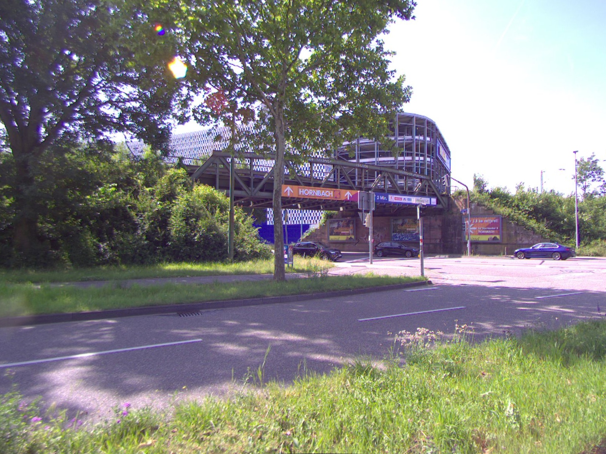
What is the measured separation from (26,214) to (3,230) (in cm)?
372

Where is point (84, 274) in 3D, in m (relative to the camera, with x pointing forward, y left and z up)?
(13.96, 7.91, -1.68)

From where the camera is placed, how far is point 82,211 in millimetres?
18951

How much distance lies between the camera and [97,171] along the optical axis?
64.7ft

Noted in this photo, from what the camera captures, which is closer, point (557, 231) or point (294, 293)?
point (294, 293)

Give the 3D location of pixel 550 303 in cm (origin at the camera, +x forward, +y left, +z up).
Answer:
(836, -575, -172)

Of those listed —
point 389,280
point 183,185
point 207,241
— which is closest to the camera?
point 389,280

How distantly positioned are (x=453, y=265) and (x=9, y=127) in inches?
923

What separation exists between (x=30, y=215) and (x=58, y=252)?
2118 millimetres

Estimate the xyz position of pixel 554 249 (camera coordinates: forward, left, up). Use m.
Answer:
(30.14, -21.07, -1.84)

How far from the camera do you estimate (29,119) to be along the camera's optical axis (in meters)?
17.2

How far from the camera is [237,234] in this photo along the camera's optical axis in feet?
72.0

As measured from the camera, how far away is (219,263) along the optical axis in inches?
738

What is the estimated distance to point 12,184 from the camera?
15829 mm

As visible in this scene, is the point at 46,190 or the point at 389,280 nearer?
the point at 389,280

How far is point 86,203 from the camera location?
19.2 metres

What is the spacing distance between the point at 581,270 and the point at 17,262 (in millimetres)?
26472

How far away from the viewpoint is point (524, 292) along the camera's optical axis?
34.1 feet

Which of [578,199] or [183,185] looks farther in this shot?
[578,199]

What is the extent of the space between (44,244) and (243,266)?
919cm

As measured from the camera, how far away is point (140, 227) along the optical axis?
20.3m

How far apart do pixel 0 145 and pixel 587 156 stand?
57264 millimetres

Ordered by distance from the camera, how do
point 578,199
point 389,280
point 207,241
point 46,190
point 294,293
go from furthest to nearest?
point 578,199 > point 207,241 > point 46,190 > point 389,280 > point 294,293
